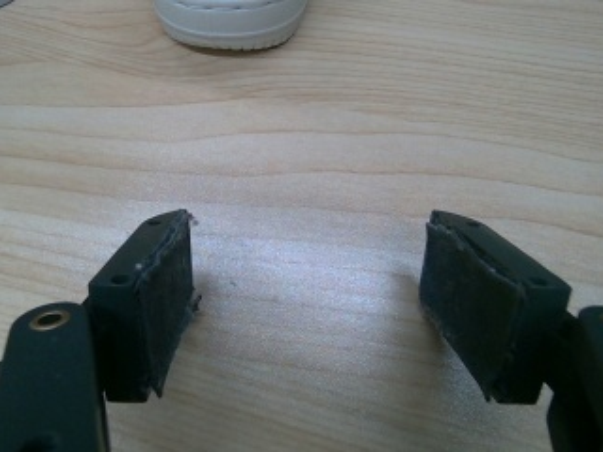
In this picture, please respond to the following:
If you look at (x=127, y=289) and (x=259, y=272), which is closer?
(x=127, y=289)

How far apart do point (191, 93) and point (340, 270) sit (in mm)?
81

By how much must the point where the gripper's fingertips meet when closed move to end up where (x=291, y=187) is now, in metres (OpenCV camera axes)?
(-0.005, -0.018, 0.011)

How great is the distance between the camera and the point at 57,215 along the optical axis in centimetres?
11.4

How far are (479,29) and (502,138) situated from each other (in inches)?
2.21

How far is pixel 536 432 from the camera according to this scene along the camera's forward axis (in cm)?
9.3

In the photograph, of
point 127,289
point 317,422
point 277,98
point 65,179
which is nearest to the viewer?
point 127,289

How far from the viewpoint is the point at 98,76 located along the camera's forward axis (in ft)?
0.464

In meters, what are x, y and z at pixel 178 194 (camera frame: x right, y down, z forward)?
(-0.037, -0.009, 0.120)

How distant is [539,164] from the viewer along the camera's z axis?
0.437 feet

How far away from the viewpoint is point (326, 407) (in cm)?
9.5

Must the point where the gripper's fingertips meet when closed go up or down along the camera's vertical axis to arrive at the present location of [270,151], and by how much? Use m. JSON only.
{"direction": "up", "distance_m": 0.030}

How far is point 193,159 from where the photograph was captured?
0.126m

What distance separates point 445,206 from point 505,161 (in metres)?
0.028

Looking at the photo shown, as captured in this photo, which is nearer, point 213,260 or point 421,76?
point 213,260

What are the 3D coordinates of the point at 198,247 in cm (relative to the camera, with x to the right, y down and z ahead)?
(-2.8, 0.6, 11.2)

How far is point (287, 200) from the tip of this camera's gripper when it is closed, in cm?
1.7

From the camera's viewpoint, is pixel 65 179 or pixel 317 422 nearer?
pixel 317 422

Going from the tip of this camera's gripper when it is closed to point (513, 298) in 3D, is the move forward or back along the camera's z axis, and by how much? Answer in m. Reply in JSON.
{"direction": "back", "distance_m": 0.046}

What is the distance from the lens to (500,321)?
69 mm

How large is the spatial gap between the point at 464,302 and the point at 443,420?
0.034 meters

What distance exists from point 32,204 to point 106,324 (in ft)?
0.256

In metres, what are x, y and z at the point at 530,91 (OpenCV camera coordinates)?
(0.080, -0.048, 0.149)

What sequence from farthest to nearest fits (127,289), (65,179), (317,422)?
(65,179)
(317,422)
(127,289)

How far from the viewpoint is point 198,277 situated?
10.8 cm

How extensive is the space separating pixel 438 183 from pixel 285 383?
2.92 inches

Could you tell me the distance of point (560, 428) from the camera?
0.066 m
